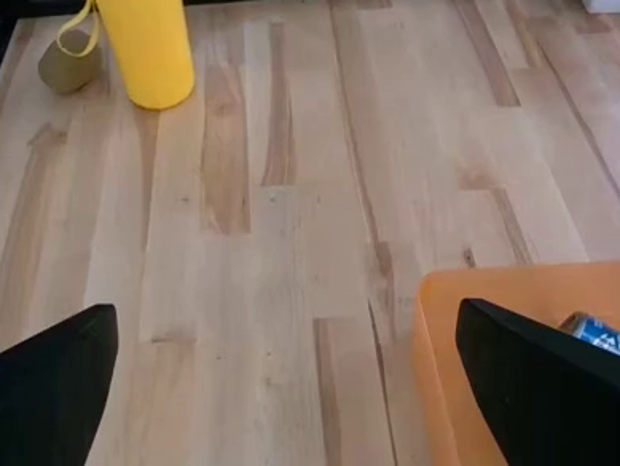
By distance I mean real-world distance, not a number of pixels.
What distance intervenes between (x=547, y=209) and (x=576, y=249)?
4.1 centimetres

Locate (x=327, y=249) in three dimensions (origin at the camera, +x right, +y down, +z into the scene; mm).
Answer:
(13, 13, 424)

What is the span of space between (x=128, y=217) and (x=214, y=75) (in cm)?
19.1

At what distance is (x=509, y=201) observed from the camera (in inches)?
17.94

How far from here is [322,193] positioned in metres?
0.455

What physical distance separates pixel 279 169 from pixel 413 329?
0.634 ft

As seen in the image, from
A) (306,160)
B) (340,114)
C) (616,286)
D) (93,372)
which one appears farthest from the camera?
(340,114)

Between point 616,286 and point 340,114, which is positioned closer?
point 616,286

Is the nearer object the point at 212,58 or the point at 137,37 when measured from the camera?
the point at 137,37

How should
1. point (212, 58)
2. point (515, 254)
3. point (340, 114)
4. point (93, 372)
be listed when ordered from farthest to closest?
point (212, 58) → point (340, 114) → point (515, 254) → point (93, 372)

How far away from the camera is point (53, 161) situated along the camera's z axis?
1.528 feet

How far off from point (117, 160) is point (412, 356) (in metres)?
0.310

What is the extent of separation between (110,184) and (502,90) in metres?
0.387

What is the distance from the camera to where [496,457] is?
0.341m

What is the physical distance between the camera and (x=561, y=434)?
8.5 cm

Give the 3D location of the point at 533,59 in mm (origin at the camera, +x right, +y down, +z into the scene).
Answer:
(225, -176, 558)

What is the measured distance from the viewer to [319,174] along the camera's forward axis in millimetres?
466

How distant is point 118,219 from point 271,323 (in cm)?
16.4

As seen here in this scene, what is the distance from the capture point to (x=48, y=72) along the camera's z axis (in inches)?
19.54

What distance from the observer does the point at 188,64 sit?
496mm

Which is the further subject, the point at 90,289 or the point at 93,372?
the point at 90,289

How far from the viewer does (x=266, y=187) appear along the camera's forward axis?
457 mm

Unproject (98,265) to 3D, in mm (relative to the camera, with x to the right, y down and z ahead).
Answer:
(-173, 27, 407)
